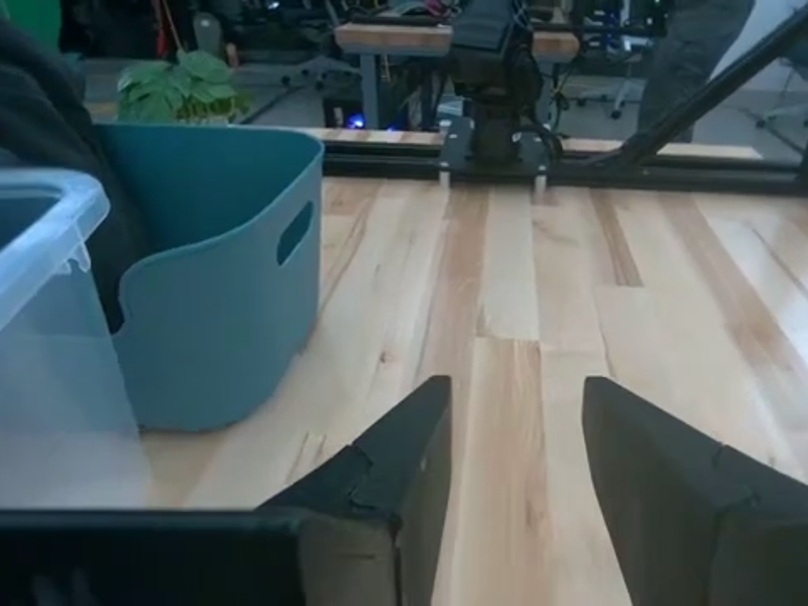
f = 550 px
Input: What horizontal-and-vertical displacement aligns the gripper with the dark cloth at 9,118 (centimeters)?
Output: left 26.0 cm, up 5.2 cm
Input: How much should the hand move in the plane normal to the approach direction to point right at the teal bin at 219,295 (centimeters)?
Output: left 12.7 cm, down 2.5 cm
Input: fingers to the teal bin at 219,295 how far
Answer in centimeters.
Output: about 19.2 cm
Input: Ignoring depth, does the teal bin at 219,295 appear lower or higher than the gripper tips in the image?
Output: higher
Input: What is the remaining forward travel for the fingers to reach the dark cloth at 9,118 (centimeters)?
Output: about 21.1 cm
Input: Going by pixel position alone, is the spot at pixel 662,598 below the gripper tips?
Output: yes
